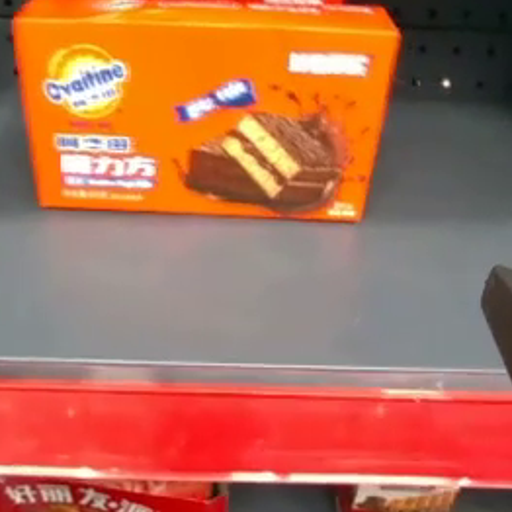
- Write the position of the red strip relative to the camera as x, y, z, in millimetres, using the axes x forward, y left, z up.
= (268, 25, -56)
